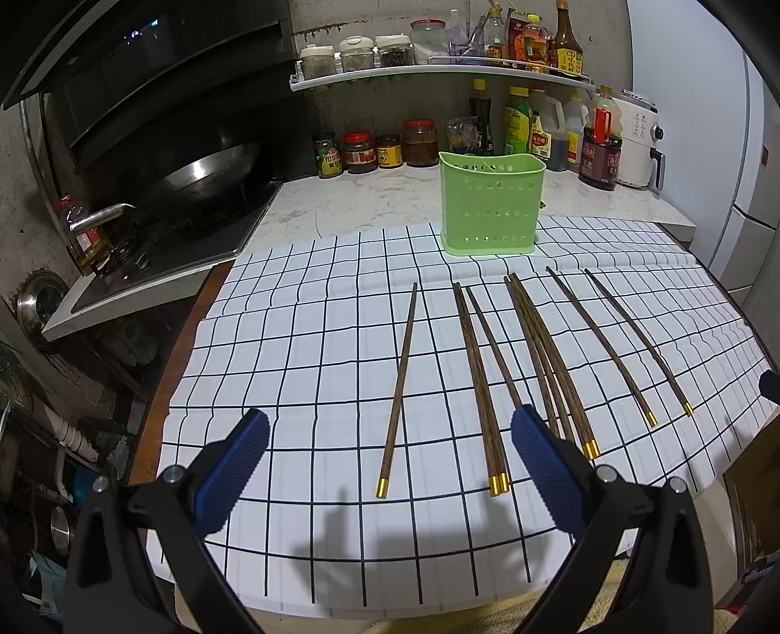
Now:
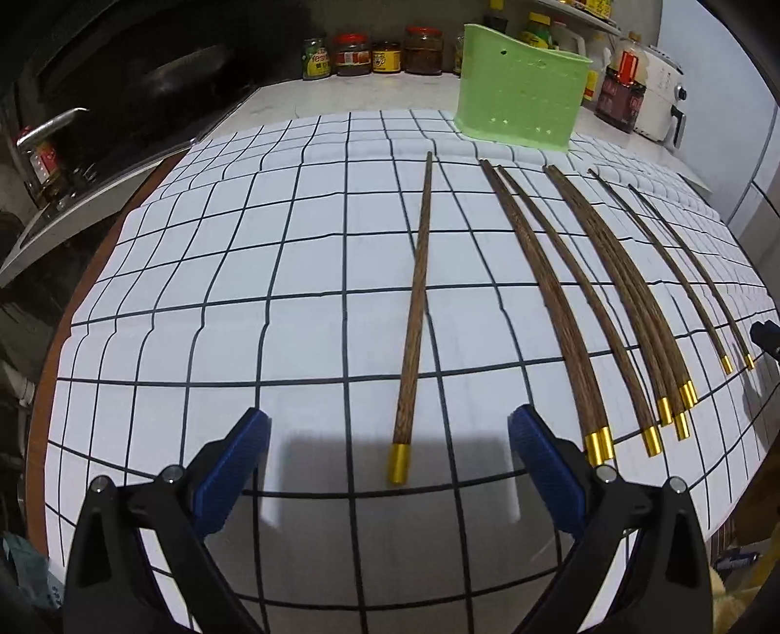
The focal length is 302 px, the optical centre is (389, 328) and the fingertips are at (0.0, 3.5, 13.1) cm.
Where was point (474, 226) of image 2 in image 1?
[438, 348]
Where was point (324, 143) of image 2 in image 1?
[341, 276]
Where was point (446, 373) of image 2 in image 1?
[410, 445]
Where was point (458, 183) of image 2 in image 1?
[433, 310]
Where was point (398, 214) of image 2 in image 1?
[391, 343]
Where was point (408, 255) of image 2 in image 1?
[395, 375]
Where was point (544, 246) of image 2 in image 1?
[484, 357]
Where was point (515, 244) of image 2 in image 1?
[465, 358]
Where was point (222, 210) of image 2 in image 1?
[276, 335]
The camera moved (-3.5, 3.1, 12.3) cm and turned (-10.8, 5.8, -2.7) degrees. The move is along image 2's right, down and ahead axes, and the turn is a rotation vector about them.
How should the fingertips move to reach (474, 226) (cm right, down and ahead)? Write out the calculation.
In image 1: (438, 348)
Lens distortion: small
Without the rotation = (438, 348) rotated by (10.8, -5.8, 2.7) degrees = (407, 292)
Disparity in x = 407 - 474 = -67 px
Pixels from centre = 407 - 389 = 18 px
Depth = (focal length · move right - pixels from centre · move ahead) / disparity = (302 · (-3.5) - 18 · 12.3) / (-67) = (-1057 - 221.4) / (-67) = -1278.4 / (-67) = 19.1 cm
Right of the camera ≈ 5.8 cm
Down from the camera ≈ -7.0 cm
From the fingertips = (right, down, depth) - fingertips = (5.8, -7.0, 19.1) - (0.0, 3.5, 13.1) = (5.8, -10.5, 6.0) cm
Between the fingers? no
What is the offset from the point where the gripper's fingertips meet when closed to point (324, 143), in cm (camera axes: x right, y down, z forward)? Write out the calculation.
In image 1: (341, 276)
Lens distortion: too large to triangulate
Depth by eye ≈ 24.0 cm
Right of the camera ≈ -6.1 cm
Down from the camera ≈ -17.4 cm
From the fingertips = (right, down, depth) - fingertips = (-6.1, -17.4, 24.0) - (0.0, 3.5, 13.1) = (-6.1, -20.9, 10.9) cm
Between the fingers? no
